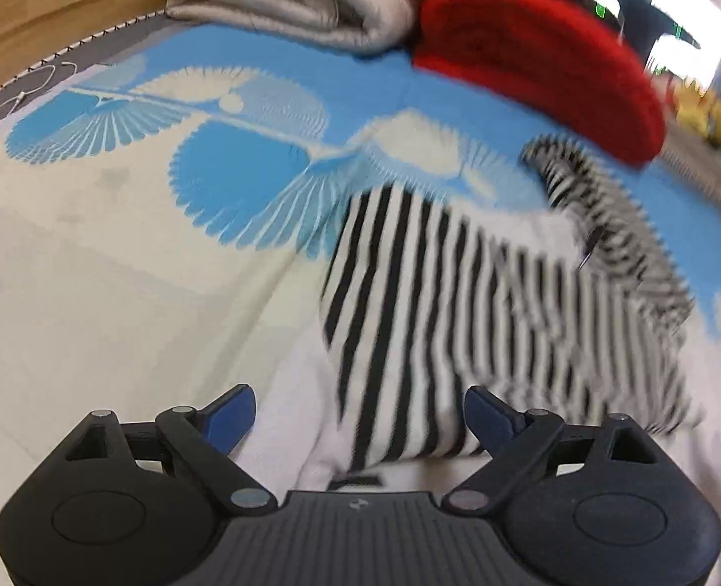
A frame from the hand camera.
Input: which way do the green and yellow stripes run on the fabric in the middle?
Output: The stripes on that fabric are black and white, not green and yellow, and they run roughly up and down.
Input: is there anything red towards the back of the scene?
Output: Yes, there's a rounded red item at the back right.
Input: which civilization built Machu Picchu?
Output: The Inca built Machu Picchu in the 15th century.
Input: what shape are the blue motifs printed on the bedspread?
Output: fan or scallop shapes
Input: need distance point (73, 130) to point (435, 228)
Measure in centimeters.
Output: 40.6
